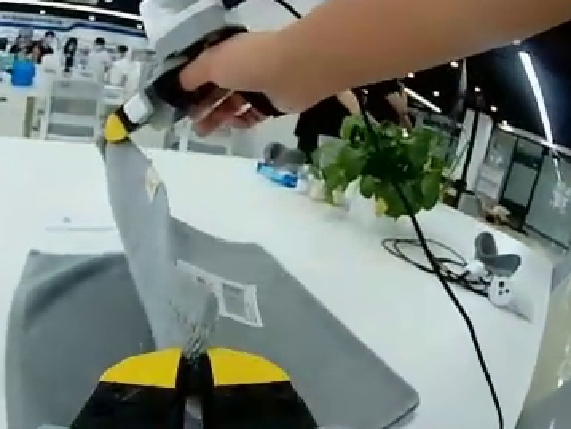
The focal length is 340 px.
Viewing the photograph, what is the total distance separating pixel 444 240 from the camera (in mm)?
1016

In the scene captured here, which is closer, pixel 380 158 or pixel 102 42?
pixel 380 158

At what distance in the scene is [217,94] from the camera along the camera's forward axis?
0.904ft

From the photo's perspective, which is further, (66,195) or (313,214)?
(313,214)

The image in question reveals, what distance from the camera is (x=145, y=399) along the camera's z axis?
0.237 feet

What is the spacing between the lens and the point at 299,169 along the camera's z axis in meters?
1.05

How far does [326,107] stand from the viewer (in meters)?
1.89

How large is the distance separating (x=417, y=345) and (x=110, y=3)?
268.48 inches

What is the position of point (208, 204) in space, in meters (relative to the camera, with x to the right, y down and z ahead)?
(-0.163, -0.020, 0.703)

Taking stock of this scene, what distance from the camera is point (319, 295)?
48.4 cm

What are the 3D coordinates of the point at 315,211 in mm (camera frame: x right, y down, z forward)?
(79, -8, 908)

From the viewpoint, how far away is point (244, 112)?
0.955 feet

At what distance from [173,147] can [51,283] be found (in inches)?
107.99

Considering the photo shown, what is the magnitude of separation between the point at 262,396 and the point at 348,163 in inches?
31.94

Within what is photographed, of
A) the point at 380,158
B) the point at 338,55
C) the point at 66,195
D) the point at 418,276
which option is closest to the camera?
the point at 338,55

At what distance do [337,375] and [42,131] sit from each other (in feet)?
8.75

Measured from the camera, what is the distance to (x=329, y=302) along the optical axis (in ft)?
1.55

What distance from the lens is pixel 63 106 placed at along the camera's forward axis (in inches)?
82.24

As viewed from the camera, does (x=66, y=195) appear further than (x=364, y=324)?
Yes

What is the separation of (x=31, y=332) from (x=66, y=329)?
35mm

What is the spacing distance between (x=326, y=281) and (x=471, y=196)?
330.5cm

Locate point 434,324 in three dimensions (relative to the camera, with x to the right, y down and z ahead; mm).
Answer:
(247, 174, 489)

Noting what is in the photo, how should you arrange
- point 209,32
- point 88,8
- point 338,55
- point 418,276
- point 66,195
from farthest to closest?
point 88,8 → point 418,276 → point 66,195 → point 209,32 → point 338,55
